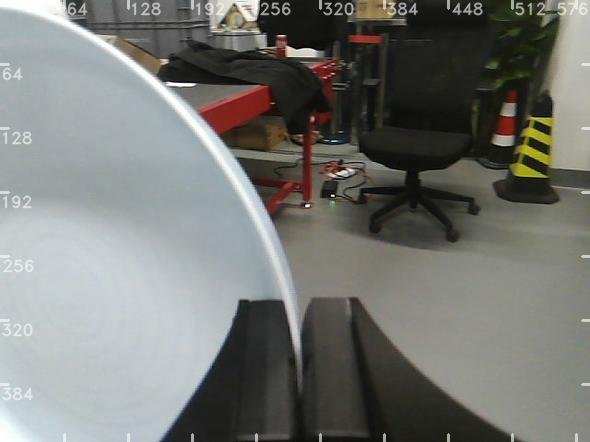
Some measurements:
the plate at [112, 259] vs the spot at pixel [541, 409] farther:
The spot at pixel [541, 409]
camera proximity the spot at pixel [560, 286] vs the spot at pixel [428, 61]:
The spot at pixel [560, 286]
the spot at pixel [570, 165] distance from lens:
2.84 metres
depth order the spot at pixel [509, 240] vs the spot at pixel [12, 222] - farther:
The spot at pixel [509, 240]
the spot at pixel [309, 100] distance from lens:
2.19 metres
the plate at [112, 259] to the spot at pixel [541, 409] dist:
1.51 metres
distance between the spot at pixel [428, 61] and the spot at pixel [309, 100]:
0.72 metres
